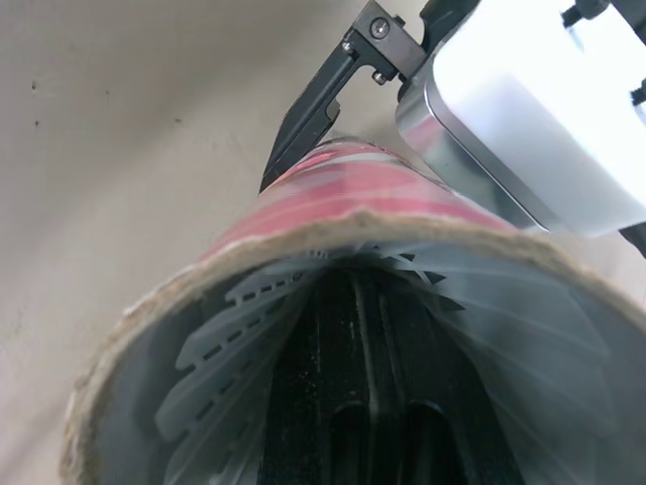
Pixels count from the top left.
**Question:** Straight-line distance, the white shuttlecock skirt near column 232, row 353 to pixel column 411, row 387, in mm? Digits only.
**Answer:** 29

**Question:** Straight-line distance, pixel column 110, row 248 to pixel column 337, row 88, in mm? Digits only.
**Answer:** 113

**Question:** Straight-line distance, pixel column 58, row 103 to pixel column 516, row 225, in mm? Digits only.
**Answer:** 183

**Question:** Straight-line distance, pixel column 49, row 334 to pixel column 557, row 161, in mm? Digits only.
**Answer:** 180

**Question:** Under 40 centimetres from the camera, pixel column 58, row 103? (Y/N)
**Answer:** Y

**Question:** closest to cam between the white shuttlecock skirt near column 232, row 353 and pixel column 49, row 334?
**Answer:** white shuttlecock skirt near column 232, row 353

